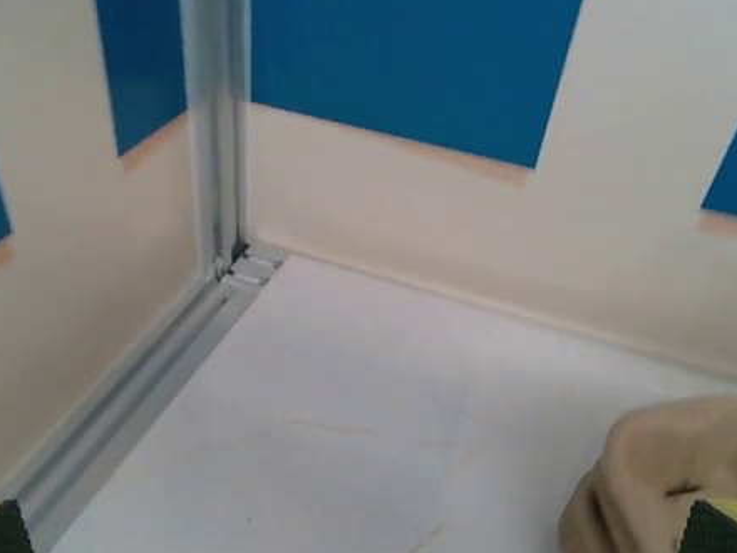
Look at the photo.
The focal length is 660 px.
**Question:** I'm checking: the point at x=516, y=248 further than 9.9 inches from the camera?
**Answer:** yes

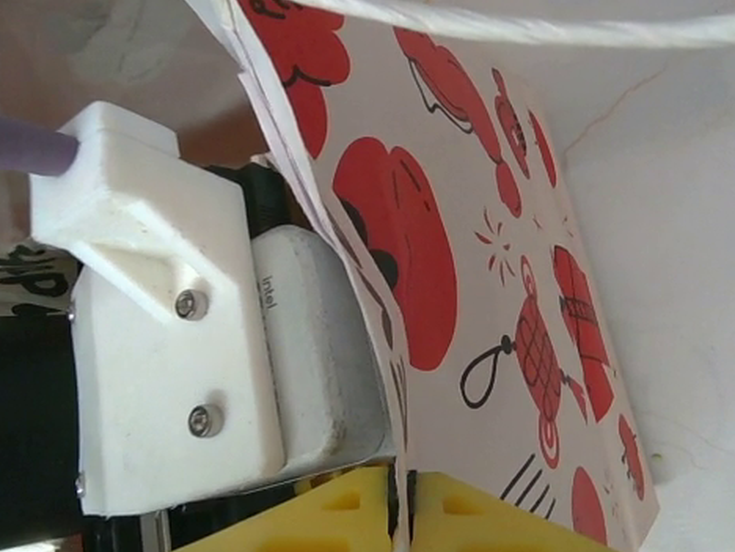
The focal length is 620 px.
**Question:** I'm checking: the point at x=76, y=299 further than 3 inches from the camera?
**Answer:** yes

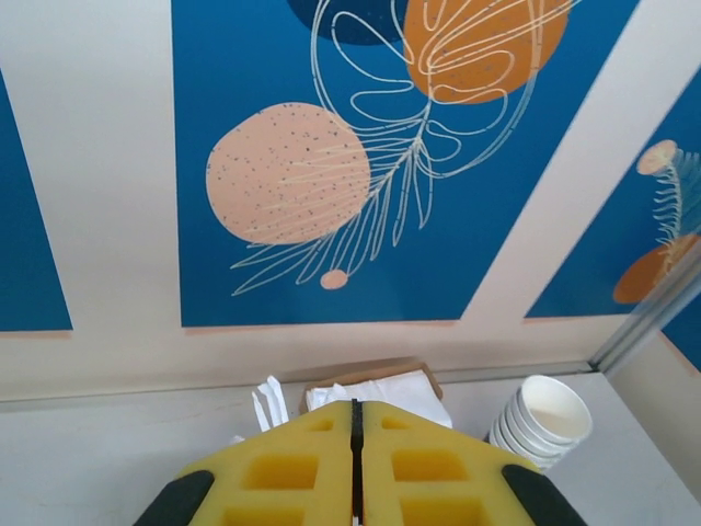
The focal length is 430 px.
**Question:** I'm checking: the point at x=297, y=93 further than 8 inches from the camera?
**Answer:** yes

